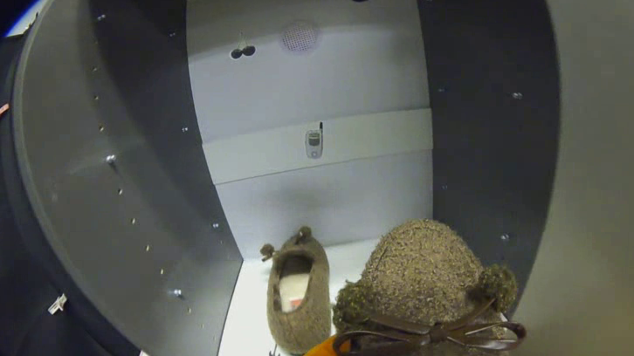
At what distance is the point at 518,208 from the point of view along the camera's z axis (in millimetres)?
210

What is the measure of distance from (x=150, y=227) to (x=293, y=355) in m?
0.205

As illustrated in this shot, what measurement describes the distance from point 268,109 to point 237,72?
0.261 ft

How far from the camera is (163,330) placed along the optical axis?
7.72 inches

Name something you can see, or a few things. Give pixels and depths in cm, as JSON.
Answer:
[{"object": "white bottom shelf", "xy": [245, 337], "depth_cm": 27.8}, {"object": "open shoe cabinet", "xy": [154, 171], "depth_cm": 27.0}]

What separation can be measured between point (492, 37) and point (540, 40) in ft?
0.230

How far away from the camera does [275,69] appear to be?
14.75 inches

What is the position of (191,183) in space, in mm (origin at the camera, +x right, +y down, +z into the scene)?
(-168, 4, 357)

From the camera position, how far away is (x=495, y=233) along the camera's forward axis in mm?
256

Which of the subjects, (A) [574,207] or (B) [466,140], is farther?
(B) [466,140]

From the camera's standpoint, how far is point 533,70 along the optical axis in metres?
0.158

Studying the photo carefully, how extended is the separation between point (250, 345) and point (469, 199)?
0.330 meters

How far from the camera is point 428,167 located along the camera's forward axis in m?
0.431

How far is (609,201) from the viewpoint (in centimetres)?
10.2

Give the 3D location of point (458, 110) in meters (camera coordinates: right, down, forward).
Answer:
(0.164, -0.098, 0.304)

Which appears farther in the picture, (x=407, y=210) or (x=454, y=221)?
(x=407, y=210)

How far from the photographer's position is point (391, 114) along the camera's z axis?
1.315ft

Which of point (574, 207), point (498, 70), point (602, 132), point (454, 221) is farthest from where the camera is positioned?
point (454, 221)
